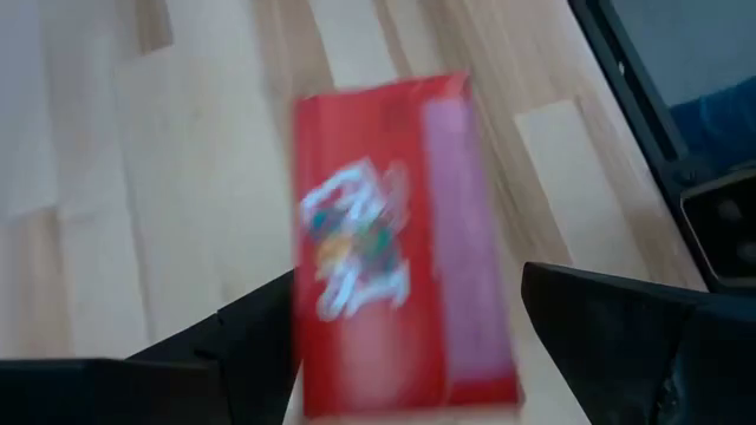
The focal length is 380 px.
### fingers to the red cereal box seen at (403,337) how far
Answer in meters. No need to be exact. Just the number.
0.03

